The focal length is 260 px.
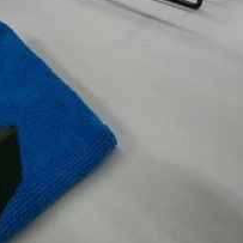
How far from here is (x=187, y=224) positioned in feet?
0.412

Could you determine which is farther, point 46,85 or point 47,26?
point 47,26

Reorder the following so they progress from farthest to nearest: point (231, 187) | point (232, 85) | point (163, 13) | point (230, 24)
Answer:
point (163, 13)
point (230, 24)
point (232, 85)
point (231, 187)

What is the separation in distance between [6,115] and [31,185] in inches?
2.20

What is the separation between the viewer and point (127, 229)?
12.9cm

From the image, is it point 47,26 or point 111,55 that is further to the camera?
point 47,26

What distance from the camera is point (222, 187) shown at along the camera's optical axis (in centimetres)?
13.2

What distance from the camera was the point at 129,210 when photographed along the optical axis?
0.439ft

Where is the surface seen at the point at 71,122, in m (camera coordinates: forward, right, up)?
(0.156, -0.030, -0.001)

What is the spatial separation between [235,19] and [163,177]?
13.9 cm

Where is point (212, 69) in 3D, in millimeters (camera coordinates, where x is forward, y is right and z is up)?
(175, 61, 35)

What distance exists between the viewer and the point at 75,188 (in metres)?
0.145

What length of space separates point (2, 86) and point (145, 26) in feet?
0.394

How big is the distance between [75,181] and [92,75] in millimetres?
81

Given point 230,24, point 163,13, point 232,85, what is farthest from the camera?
point 163,13

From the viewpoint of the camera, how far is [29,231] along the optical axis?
5.38 inches

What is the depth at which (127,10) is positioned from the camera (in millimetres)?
230

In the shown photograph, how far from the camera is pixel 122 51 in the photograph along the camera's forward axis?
20.0 centimetres

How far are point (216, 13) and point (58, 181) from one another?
17.4 centimetres

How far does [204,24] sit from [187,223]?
5.86 inches

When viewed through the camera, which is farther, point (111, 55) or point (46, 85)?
point (111, 55)

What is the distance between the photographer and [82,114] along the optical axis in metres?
0.156

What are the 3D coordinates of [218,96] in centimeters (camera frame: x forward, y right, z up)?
(16.3, 6.0, 1.6)
